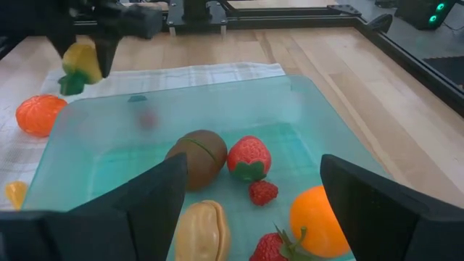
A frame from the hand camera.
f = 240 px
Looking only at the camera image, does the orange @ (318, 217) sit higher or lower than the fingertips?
lower
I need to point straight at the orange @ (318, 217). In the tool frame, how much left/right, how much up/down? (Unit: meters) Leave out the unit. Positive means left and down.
(-0.055, 0.067)
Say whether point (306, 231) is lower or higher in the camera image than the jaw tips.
lower
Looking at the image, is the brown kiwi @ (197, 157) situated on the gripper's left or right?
left
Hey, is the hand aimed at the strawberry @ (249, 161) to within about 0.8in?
no
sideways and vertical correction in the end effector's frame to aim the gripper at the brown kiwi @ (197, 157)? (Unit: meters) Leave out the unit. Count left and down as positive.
(0.041, 0.044)
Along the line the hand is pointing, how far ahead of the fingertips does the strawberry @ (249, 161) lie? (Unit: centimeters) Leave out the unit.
9.6
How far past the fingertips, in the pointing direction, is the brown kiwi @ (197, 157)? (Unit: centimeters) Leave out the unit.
9.5
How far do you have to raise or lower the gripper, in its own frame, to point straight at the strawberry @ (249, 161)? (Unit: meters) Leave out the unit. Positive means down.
0.048
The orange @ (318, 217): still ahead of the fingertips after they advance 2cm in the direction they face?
yes
